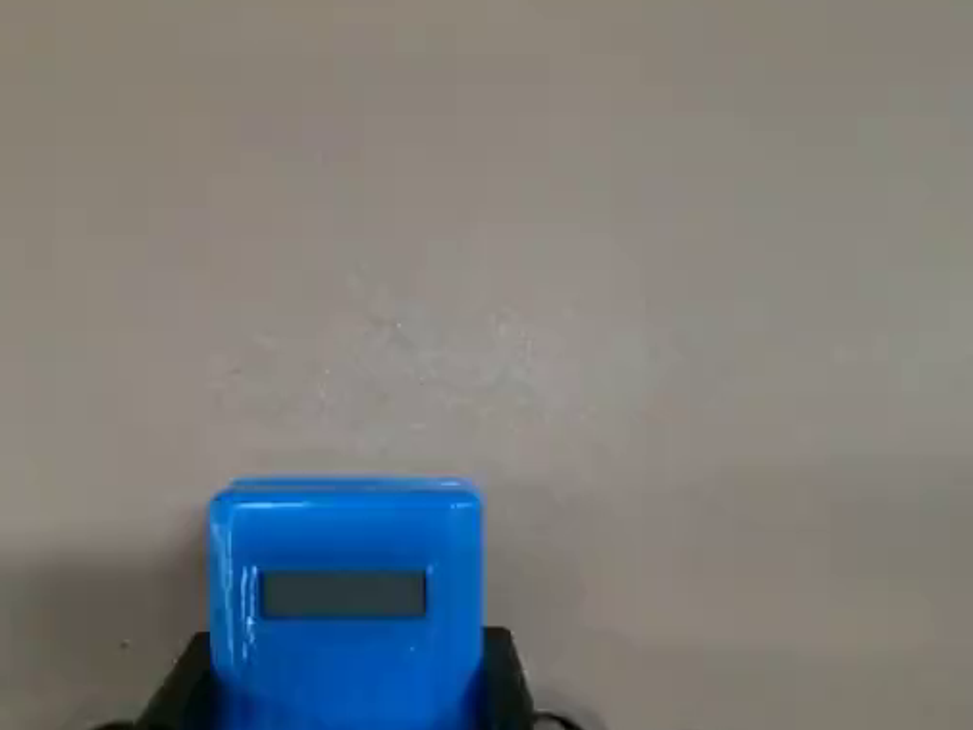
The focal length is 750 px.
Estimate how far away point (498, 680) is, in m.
0.126
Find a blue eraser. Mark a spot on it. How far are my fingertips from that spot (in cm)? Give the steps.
Where the fingertips would meet: at (356, 657), depth ~ 15.6 cm
Blue eraser: at (341, 607), depth ~ 13.2 cm
Forward = object depth - fingertip depth = 13.2 - 15.6 = -2.4 cm
Right of the fingertips ~ -0.1 cm
Down from the fingertips ~ -1.7 cm
Straight-line distance = sqrt(forward**2 + right**2 + down**2) = sqrt((-2.4)**2 + (-0.1)**2 + (-1.7)**2) = 2.9 cm
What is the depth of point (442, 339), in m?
0.180
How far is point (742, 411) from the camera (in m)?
0.184
